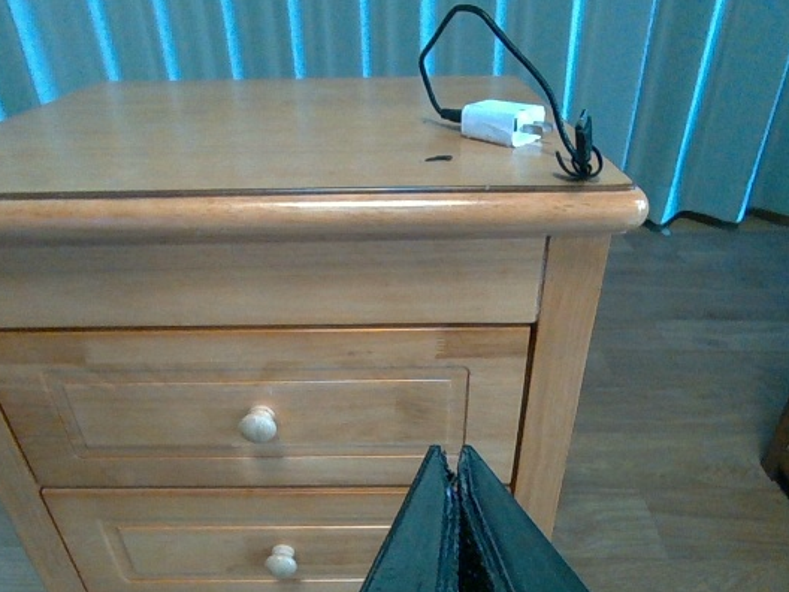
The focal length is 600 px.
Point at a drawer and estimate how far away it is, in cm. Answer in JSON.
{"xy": [139, 408], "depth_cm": 42.0}
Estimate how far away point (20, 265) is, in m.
0.360
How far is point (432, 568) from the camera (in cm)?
7.0
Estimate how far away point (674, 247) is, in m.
1.422
